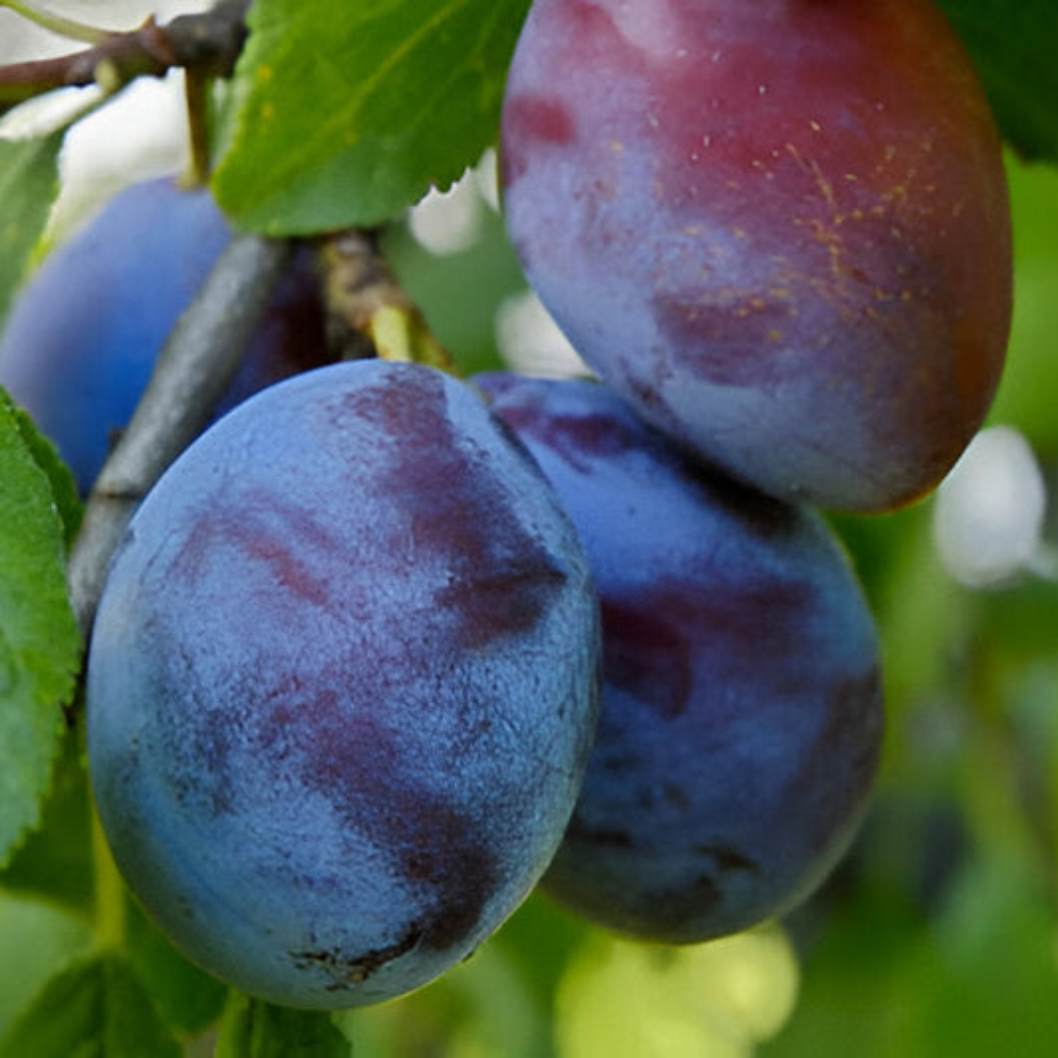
the camera and the tree branch near (175,403) more than 17 centimeters apart? (Y/N)

Y

Which is nearer in depth, point (88,856) or the plum near (344,683)?

the plum near (344,683)

At what distance from the camera does point (858,423) appear? A rough figure will do.

21 centimeters

Give me the range from the camera to point (802,820). A rough figure will do.

23 centimeters

